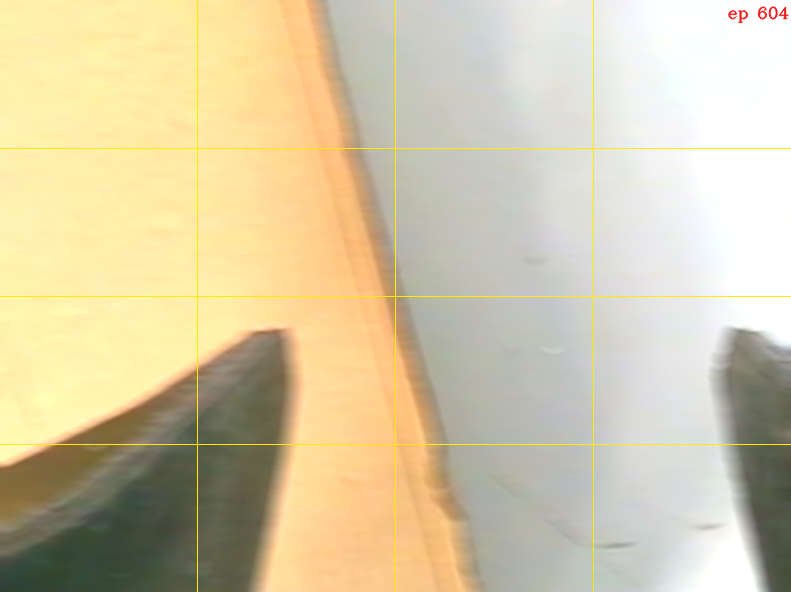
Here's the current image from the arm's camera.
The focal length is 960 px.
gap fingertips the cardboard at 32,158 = 128 mm
